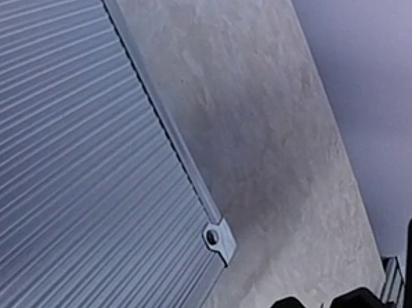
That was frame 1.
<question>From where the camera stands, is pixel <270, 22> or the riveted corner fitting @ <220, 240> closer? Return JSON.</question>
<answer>{"value": "riveted corner fitting @ <220, 240>"}</answer>
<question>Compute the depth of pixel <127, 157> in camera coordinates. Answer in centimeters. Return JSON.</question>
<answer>{"value_cm": 16.4}</answer>
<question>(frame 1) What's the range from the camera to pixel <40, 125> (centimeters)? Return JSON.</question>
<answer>{"value_cm": 13.6}</answer>
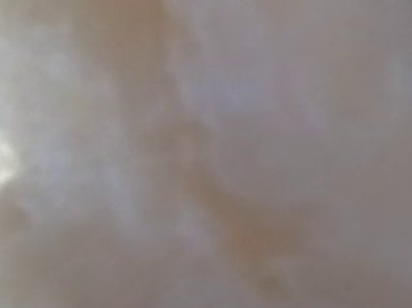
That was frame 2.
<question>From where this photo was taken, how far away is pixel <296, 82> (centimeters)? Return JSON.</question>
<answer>{"value_cm": 7.2}</answer>
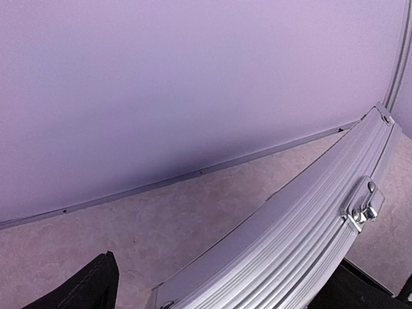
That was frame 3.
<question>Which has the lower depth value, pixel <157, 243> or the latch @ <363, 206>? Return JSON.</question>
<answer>{"value": "latch @ <363, 206>"}</answer>
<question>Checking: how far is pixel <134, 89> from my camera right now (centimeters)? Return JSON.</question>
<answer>{"value_cm": 30.7}</answer>
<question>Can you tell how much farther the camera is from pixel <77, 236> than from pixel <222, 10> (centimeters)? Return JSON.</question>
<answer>{"value_cm": 4.9}</answer>
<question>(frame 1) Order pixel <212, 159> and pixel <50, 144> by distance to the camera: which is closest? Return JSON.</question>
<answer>{"value": "pixel <50, 144>"}</answer>
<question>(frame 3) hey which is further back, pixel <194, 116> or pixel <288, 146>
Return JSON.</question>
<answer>{"value": "pixel <288, 146>"}</answer>
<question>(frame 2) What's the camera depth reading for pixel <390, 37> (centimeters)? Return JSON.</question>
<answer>{"value_cm": 7.0}</answer>
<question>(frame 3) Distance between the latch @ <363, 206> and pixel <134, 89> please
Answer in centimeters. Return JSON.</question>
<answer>{"value_cm": 30.7}</answer>
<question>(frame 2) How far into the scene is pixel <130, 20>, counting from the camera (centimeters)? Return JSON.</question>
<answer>{"value_cm": 7.0}</answer>
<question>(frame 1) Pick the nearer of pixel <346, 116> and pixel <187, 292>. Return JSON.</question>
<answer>{"value": "pixel <187, 292>"}</answer>
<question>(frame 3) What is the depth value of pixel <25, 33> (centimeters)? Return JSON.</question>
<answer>{"value_cm": 19.3}</answer>
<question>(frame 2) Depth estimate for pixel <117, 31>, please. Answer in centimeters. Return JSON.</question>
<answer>{"value_cm": 7.0}</answer>
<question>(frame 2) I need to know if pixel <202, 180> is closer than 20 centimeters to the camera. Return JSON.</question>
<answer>{"value": true}</answer>
